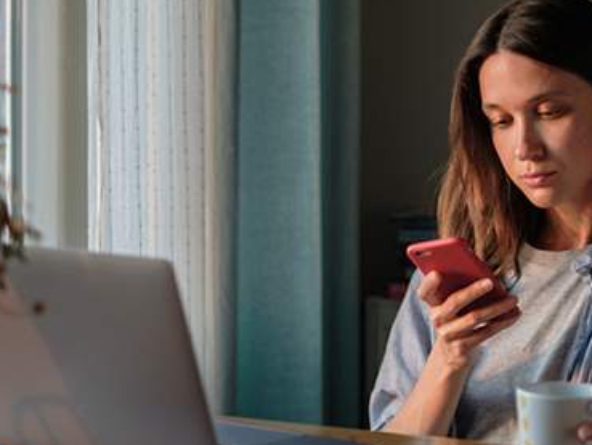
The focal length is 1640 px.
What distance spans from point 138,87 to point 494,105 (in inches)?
27.6

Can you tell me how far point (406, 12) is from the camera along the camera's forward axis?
3.20 metres

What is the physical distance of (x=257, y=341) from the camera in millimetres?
2782

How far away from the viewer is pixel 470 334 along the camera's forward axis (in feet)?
5.66

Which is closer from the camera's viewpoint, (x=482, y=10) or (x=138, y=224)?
(x=138, y=224)

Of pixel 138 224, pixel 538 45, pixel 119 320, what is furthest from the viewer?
pixel 138 224

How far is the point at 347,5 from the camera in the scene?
2.97m

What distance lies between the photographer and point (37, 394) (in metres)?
1.39

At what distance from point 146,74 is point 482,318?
0.92 m

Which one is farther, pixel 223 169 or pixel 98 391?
pixel 223 169

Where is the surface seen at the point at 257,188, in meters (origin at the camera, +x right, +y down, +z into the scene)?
(-0.07, -0.06, 2.77)

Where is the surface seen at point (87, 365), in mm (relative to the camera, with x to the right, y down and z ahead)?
(-169, 116, 1322)

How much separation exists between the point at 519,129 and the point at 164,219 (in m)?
0.75

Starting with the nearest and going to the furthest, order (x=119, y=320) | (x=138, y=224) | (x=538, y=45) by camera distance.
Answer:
(x=119, y=320)
(x=538, y=45)
(x=138, y=224)

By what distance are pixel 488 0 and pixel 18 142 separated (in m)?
1.05

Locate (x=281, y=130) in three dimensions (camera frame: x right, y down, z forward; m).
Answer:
(-0.02, -0.15, 2.77)

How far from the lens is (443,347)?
182 cm

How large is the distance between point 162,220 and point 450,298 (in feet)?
2.82

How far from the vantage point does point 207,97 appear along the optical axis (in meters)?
2.60

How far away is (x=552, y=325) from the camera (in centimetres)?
192

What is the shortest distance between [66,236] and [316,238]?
46cm

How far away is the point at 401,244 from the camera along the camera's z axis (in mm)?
3090

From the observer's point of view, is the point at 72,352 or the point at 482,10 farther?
the point at 482,10
